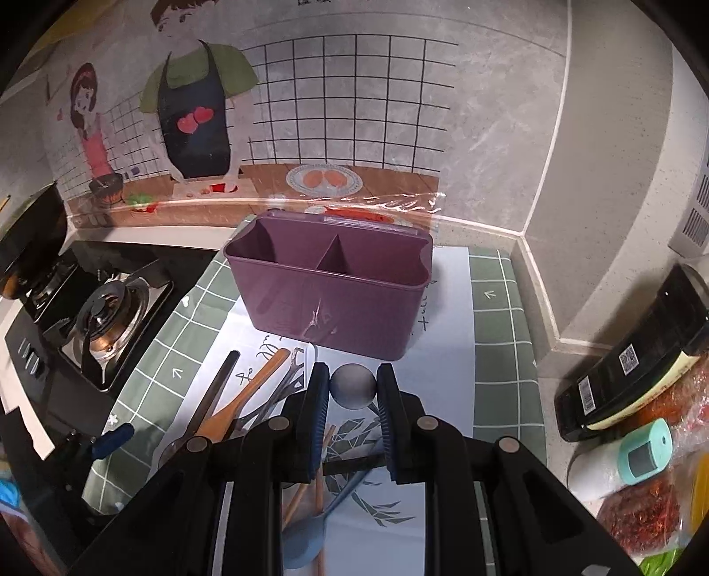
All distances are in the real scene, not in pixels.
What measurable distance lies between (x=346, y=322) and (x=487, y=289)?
20.4 centimetres

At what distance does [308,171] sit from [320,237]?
0.510 feet

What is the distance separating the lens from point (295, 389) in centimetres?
26.2

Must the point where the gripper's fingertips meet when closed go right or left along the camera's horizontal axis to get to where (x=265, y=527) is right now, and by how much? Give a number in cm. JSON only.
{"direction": "left", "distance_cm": 1.9}

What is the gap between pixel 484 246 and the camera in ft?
1.249

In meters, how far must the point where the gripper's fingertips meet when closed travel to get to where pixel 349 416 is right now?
0.137

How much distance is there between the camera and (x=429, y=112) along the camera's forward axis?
0.892 feet

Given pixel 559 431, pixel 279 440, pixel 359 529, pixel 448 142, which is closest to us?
pixel 279 440

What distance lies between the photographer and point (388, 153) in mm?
328

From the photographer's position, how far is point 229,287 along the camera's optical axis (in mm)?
348

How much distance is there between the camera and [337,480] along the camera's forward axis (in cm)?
20.1

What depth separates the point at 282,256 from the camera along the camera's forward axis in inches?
12.26

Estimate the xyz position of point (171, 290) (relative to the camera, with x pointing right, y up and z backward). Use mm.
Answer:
(-275, 16, -347)

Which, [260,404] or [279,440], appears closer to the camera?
[279,440]

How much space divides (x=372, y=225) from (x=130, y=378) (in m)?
0.333

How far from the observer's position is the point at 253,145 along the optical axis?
13.72 inches

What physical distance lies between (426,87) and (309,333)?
0.325m

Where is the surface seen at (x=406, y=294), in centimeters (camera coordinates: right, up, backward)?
(4.1, 0.5, -21.2)

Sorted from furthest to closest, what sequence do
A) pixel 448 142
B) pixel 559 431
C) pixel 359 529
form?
1. pixel 448 142
2. pixel 559 431
3. pixel 359 529

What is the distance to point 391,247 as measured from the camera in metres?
0.272

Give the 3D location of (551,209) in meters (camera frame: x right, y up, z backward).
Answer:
(0.257, 0.119, -0.273)

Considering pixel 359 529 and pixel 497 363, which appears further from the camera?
pixel 497 363

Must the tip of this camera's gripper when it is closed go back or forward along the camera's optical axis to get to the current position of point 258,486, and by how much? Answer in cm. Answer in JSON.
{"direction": "back", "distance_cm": 8.1}

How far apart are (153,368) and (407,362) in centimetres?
29.6

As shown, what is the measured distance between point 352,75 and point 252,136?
0.177m

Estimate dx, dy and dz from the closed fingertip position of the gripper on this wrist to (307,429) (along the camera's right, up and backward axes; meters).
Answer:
(-0.014, -0.001, 0.057)
